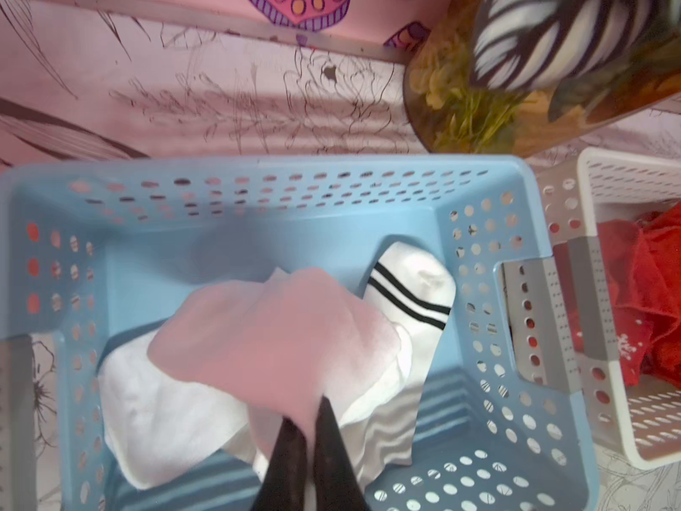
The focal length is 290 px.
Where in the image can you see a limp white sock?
[270,337]

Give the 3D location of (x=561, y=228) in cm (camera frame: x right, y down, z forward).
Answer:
(16.9, -2.0, 24.1)

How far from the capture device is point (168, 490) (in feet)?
0.566

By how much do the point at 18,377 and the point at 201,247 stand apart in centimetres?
11.3

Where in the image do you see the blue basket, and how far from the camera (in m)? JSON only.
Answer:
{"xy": [252, 166], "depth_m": 0.138}

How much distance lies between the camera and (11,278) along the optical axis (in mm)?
99

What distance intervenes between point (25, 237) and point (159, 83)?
5.89 inches

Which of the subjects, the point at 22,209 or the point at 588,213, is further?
the point at 588,213

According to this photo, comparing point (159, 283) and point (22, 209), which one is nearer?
point (22, 209)

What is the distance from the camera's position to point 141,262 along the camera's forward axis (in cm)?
18.2

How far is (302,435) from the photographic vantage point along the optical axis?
0.075 m

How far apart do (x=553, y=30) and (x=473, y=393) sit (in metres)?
0.237

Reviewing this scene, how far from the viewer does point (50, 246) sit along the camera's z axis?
0.123 metres

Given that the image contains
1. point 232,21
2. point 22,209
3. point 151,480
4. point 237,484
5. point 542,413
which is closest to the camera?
point 22,209

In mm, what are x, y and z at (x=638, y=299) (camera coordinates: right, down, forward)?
(225, 31, 245)

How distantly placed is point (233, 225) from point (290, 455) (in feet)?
0.551

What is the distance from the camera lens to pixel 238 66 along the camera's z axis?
0.747ft

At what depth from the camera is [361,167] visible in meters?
0.164

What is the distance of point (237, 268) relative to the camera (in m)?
0.204
